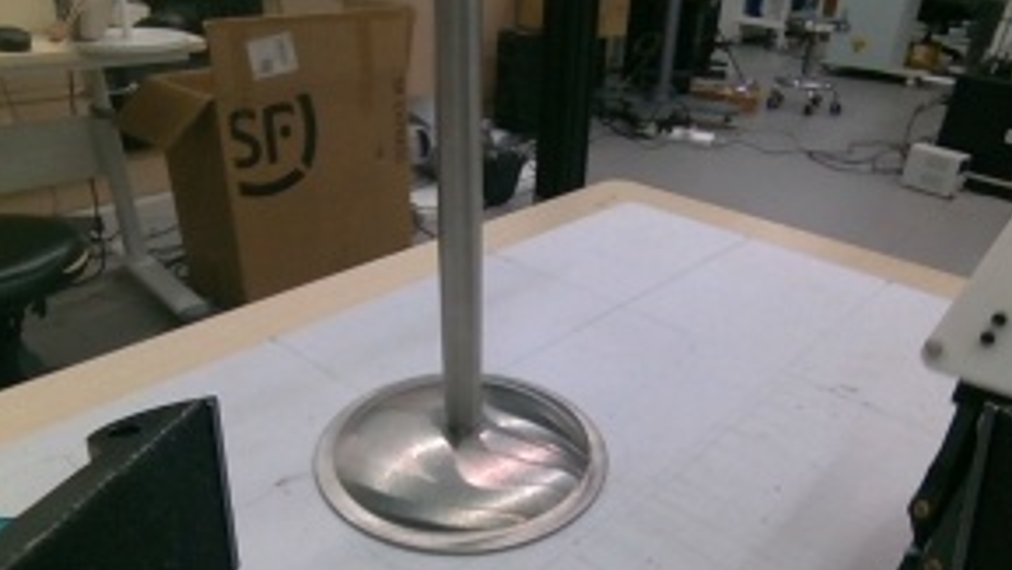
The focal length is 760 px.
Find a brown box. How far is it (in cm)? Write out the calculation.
Position in the image: (278, 124)
Edge pixels: (169, 167), (407, 149)
Apparent span = √((407 − 169)² + (167 − 149)²) = 239 px
Real span ≈ 55.6 cm
Distance = focal length × real span ÷ apparent span = 760 × 55.6 ÷ 239 = 176.8 cm
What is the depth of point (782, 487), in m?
0.389
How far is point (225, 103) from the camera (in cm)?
154.8
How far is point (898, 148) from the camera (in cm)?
335.5
